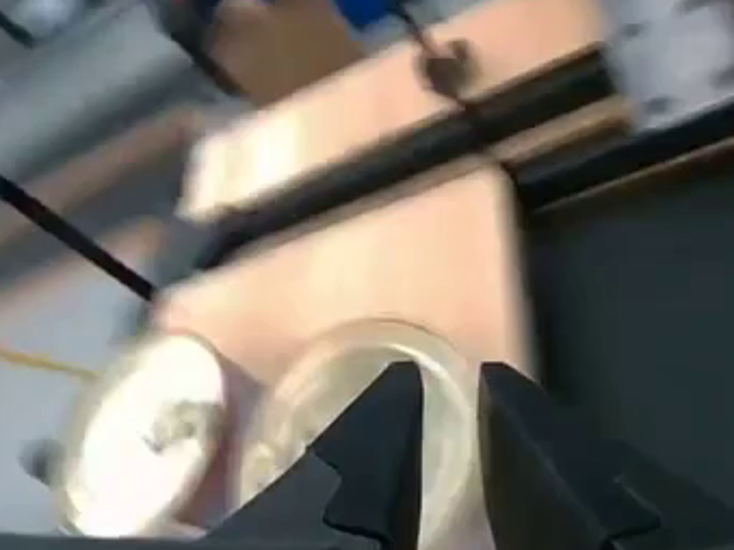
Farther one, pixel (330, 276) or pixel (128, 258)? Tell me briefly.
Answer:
Pixel (128, 258), I'd say.
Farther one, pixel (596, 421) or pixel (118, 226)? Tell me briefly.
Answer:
Pixel (118, 226), I'd say.
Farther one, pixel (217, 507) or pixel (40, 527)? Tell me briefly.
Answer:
Pixel (40, 527), I'd say.
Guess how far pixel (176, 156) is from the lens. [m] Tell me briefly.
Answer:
It's about 2.33 m away.
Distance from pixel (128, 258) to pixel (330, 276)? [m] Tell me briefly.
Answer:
I'd say 1.98 m.
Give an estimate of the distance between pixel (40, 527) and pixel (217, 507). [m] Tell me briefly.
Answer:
About 1.78 m.
